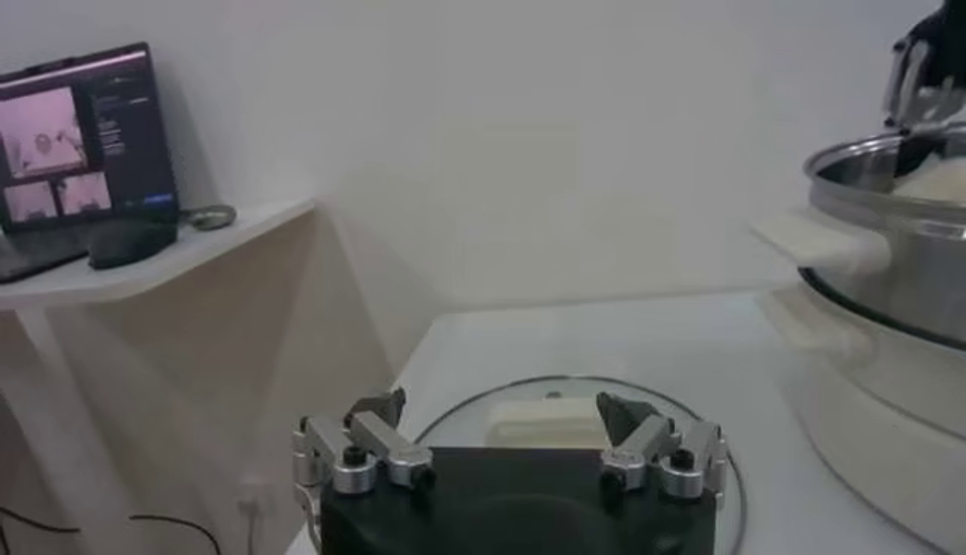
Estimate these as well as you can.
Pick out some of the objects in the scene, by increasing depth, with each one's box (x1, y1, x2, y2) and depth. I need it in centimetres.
1. white electric steamer pot: [755, 125, 966, 553]; 28.8 cm
2. white shelf: [0, 199, 314, 311]; 49.8 cm
3. black computer mouse: [88, 220, 177, 270]; 52.6 cm
4. black laptop: [0, 44, 178, 284]; 76.3 cm

